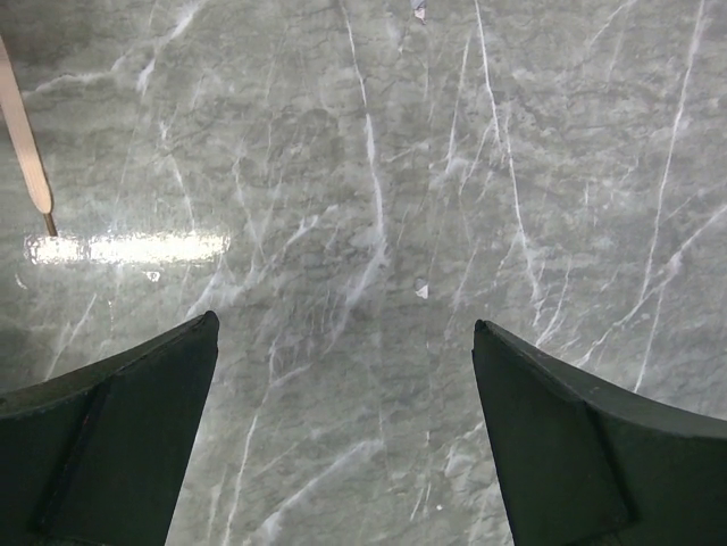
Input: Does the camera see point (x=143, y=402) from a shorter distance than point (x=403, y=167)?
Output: yep
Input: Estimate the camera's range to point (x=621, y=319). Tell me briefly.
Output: Estimated at 36.3 centimetres.
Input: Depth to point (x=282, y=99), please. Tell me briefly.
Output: Approximately 28.7 centimetres.
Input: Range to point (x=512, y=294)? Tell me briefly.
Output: I'd estimate 33.6 centimetres.
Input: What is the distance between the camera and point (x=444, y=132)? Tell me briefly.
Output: 31.7 centimetres from the camera.
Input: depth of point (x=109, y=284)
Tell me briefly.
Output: 26.4 centimetres, roughly.
